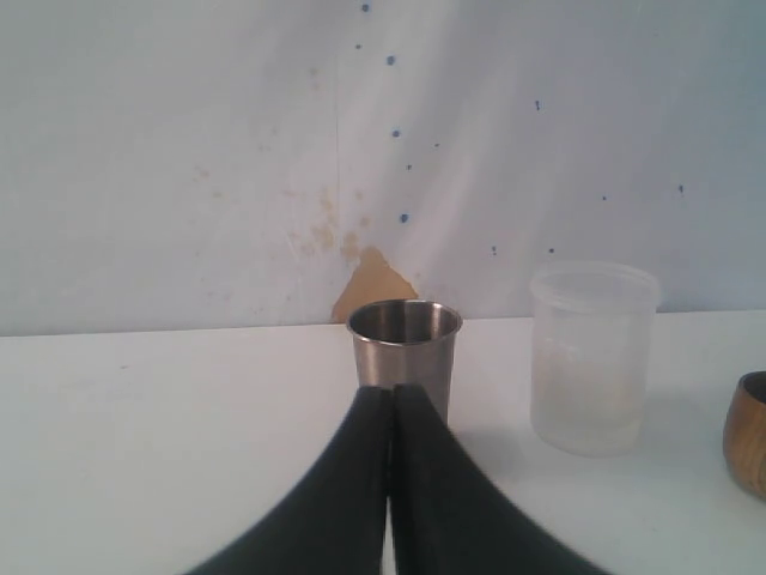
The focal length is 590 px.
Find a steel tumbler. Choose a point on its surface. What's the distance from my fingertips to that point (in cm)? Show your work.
Where the fingertips would meet: at (389, 418), depth ≈ 12.0 cm
Steel tumbler: at (406, 358), depth ≈ 40.4 cm
Forward = object depth − fingertip depth = 40.4 − 12.0 = 28.4 cm
Right of the fingertips ≈ 1.6 cm
Down from the fingertips ≈ 3.5 cm
Straight-line distance = √(forward² + right² + down²) = √(28.4² + 1.6² + 3.5²) = 28.7 cm
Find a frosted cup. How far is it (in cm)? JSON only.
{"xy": [593, 358], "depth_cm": 44.4}
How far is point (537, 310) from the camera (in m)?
0.47
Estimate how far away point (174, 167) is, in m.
0.68
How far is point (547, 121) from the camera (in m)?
0.68
